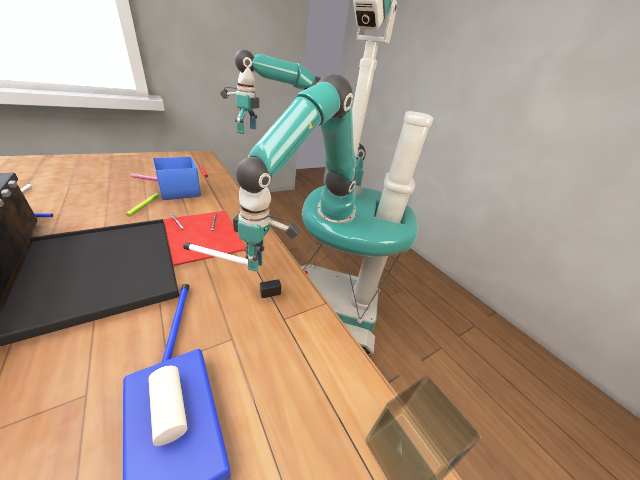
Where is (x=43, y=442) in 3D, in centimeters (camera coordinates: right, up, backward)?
(-43.6, -31.9, -40.2)

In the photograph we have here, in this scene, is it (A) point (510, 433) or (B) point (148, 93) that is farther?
(B) point (148, 93)

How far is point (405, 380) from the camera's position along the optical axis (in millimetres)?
1327

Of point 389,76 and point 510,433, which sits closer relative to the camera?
point 510,433

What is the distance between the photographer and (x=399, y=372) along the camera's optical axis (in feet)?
4.457

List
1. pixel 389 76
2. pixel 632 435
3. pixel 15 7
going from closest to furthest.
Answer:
pixel 632 435 < pixel 15 7 < pixel 389 76

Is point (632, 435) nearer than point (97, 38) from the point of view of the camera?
Yes

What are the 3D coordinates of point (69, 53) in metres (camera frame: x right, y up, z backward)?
(-1.571, 1.170, -1.597)

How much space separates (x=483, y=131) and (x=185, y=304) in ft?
6.408

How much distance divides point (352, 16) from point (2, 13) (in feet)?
8.062

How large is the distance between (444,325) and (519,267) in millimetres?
612

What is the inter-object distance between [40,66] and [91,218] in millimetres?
1508

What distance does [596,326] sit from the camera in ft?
4.566

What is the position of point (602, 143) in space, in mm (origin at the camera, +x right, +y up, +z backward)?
(1377, 470, -1241)

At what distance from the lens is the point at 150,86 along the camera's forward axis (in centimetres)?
194.3

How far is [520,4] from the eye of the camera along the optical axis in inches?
54.87

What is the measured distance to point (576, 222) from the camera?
137.7 cm

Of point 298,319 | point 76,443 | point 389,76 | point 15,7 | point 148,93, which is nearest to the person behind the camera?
point 76,443

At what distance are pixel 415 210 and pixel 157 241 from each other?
1.998 metres

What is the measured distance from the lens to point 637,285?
4.057 ft

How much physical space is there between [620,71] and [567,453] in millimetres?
1741

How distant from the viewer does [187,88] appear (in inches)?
81.29

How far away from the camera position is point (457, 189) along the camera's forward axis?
1894mm
